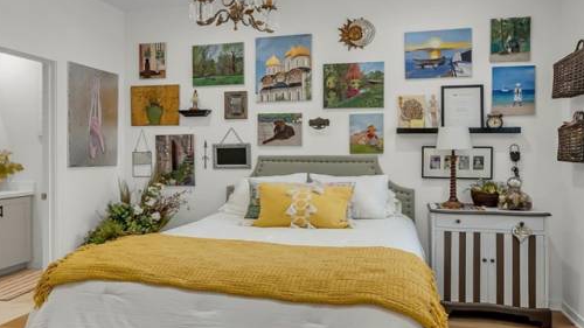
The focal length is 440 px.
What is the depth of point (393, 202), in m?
3.607
